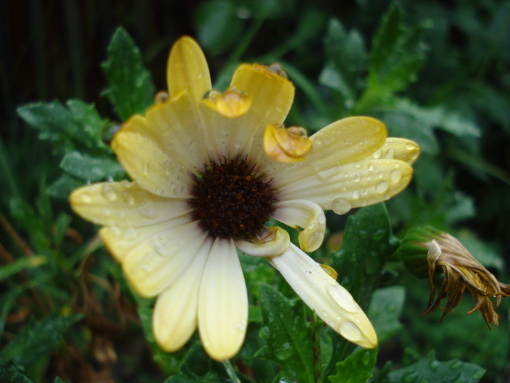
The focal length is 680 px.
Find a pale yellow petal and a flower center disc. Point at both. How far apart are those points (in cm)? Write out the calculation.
Pale yellow petal: at (351, 184), depth ≈ 10.9 cm
Flower center disc: at (232, 200), depth ≈ 11.9 cm
Offset in the image plane ≈ 2.0 cm
Depth offset = 11.9 - 10.9 = 1.0 cm
Distance = √(offset in the image plane² + depth offset²) = √(2.0² + 1.0²) = 2.2 cm
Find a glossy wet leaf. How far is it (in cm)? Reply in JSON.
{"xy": [127, 76], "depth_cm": 14.1}
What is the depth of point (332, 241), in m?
0.167
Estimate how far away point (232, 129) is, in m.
0.114
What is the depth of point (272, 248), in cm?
11.0
